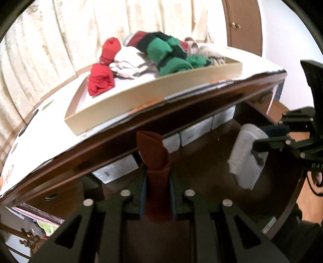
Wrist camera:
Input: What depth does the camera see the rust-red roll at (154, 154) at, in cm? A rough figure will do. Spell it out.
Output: eleven centimetres
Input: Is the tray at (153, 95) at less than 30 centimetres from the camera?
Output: yes
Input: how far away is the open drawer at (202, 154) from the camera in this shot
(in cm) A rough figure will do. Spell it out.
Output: twenty-seven centimetres
